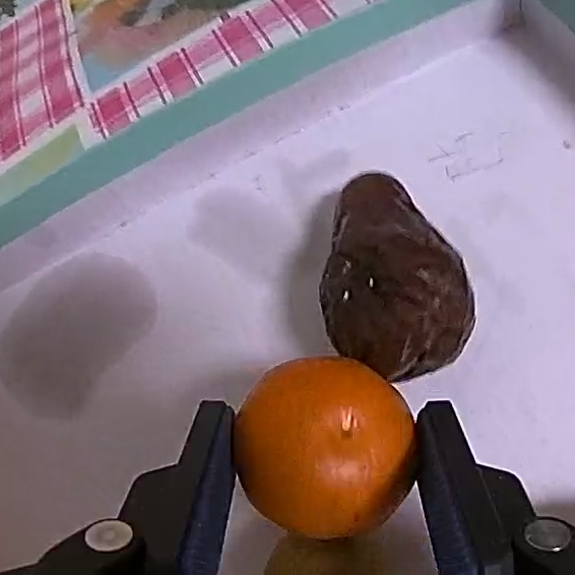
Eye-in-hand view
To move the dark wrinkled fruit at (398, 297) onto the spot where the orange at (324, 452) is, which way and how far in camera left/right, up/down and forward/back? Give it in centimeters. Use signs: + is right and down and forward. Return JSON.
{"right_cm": -1.5, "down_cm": 2.5, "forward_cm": -2.0}
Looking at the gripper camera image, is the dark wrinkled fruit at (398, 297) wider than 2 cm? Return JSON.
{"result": true}
